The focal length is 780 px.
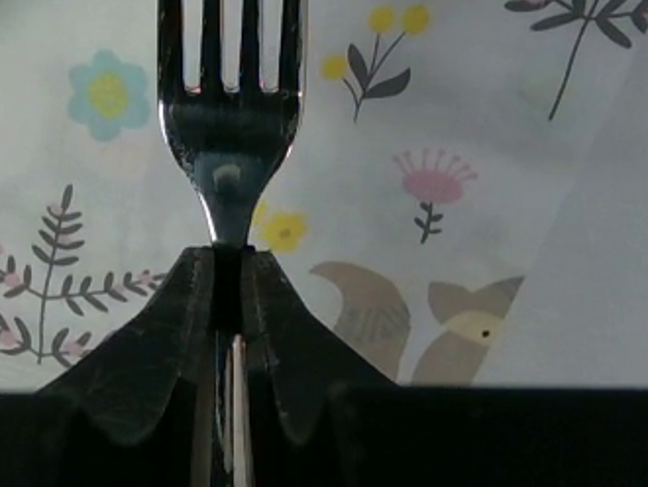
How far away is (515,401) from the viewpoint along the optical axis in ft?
0.118

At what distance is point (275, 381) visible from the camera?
8.3cm

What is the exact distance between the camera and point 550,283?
0.848 ft

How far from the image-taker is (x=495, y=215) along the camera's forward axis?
24.6 cm

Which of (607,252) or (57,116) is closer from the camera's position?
(57,116)

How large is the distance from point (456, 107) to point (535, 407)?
202 mm

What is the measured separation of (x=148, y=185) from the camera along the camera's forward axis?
236 mm

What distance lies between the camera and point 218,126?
13.4 centimetres

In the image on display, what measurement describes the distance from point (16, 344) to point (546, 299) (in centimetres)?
17.7

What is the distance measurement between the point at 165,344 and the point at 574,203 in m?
0.179

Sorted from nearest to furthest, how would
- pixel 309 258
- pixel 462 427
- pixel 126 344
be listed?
pixel 462 427 < pixel 126 344 < pixel 309 258

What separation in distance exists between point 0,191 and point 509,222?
0.159 metres

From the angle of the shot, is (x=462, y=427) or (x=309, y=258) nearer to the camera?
(x=462, y=427)

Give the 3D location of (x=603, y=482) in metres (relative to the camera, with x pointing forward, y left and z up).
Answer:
(0.034, -0.011, -0.010)

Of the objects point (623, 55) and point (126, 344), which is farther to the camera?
point (623, 55)

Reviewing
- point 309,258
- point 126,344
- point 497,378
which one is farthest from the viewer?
point 497,378

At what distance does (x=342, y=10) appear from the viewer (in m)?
0.215

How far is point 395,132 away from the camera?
0.232m

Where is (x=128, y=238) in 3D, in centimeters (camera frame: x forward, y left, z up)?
(24.4, 6.3, 0.1)

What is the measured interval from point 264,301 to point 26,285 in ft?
0.542

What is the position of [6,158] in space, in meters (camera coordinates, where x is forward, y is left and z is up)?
(0.230, 0.099, 0.026)

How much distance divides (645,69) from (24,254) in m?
0.197

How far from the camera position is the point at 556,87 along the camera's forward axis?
0.751 feet
